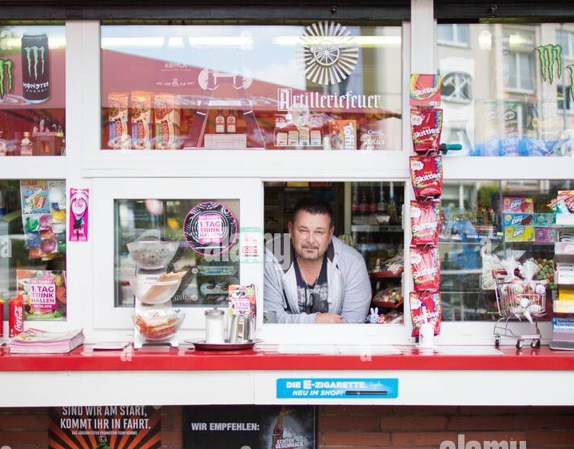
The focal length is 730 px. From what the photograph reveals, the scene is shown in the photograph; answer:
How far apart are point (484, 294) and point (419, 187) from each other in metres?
0.70

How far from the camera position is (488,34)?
4.10m

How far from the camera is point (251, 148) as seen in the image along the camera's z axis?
3950 mm

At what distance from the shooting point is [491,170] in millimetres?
3970

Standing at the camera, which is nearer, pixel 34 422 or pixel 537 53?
pixel 34 422

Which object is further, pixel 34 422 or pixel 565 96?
pixel 565 96

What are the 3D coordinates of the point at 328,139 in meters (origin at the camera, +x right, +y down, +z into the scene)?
(0.22, -0.45, 4.01)

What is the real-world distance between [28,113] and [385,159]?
193 cm

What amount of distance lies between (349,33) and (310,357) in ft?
5.92

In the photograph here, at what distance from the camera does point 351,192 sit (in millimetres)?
4029

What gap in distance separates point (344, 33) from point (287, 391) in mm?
1963

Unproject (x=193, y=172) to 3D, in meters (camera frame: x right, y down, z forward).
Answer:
(-0.49, -0.27, 3.83)

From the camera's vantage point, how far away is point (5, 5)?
3894 millimetres

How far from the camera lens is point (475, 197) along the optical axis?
400 centimetres

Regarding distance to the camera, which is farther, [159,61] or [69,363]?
[159,61]

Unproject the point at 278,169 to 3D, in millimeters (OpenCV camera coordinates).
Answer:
(-47, -282, 3860)

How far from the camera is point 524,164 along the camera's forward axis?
397cm

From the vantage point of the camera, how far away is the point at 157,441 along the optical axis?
3.54 meters

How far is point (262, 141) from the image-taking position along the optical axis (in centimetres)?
398

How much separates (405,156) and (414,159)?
101 mm

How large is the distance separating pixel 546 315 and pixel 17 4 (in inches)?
127
